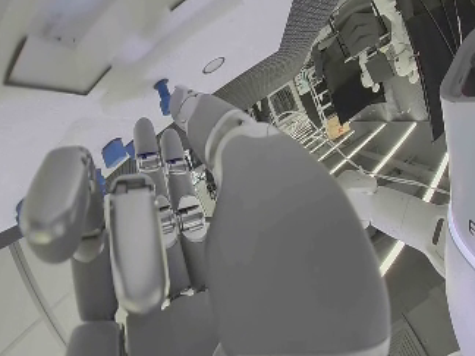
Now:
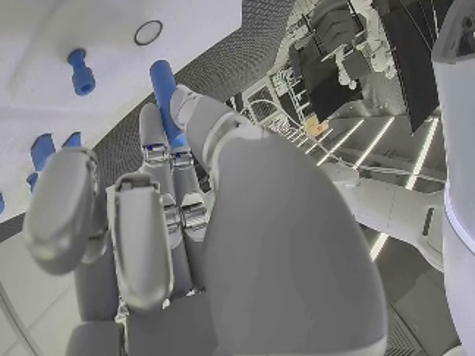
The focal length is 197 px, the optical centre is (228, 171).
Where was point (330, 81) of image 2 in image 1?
[353, 82]
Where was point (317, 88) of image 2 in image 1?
[339, 89]
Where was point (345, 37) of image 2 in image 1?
[368, 40]
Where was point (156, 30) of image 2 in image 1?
[219, 63]
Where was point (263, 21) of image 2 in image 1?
[297, 44]
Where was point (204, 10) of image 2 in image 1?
[256, 45]
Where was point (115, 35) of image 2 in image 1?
[190, 68]
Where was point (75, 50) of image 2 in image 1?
[161, 80]
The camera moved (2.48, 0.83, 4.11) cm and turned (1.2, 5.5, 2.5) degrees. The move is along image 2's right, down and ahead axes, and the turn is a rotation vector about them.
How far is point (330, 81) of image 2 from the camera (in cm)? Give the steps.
In image 1: (353, 82)
Lens distortion: too large to triangulate
Estimated depth ≈ 225.0 cm
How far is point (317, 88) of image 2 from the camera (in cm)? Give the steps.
In image 1: (339, 89)
Lens distortion: too large to triangulate
Estimated depth ≈ 229.4 cm
